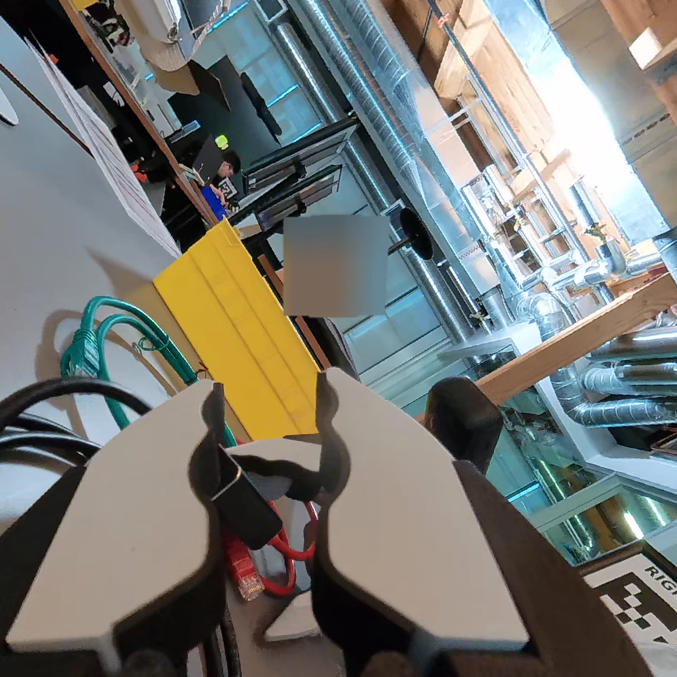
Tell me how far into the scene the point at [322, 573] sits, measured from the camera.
0.07 metres

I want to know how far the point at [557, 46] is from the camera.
2.75 metres

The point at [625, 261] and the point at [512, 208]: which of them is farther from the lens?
the point at [512, 208]

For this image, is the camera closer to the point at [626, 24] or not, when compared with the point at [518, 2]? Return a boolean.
false

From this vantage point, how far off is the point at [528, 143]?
4.81 metres

